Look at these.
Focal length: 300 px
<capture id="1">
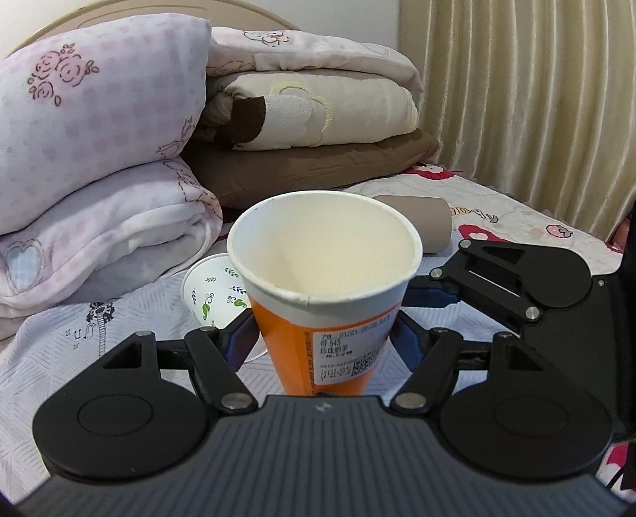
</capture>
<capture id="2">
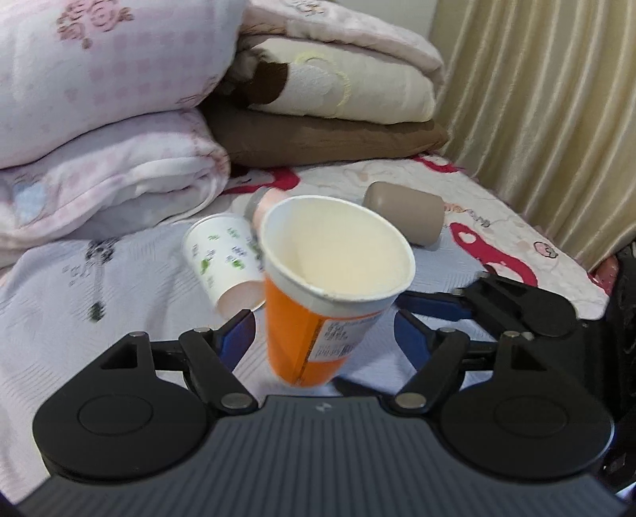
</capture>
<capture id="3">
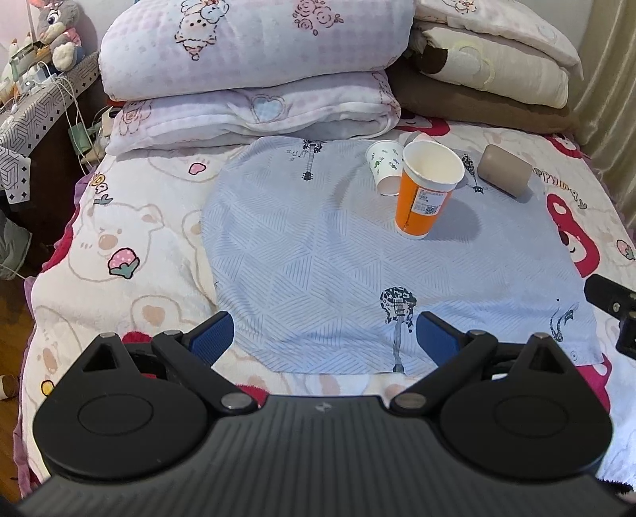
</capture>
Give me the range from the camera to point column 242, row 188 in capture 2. 0.480 m.
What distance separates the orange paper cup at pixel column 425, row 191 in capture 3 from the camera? 0.350 m.
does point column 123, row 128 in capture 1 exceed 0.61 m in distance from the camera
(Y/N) N.
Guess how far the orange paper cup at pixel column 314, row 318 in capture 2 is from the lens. 0.141 m.
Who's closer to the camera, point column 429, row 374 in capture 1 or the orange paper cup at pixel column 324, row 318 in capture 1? Point column 429, row 374 in capture 1.
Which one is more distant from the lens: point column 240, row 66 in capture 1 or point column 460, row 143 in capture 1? Point column 460, row 143 in capture 1.
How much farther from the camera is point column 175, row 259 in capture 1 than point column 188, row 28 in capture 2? 0.111 m.
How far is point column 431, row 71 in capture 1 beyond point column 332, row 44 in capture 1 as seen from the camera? 0.526 m.
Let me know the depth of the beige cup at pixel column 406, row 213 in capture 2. 0.377 m.
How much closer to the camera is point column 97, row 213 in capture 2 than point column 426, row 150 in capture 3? 0.095 m.
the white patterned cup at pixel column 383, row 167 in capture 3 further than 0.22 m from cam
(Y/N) Y.
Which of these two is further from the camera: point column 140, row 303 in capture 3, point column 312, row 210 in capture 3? Point column 312, row 210 in capture 3.
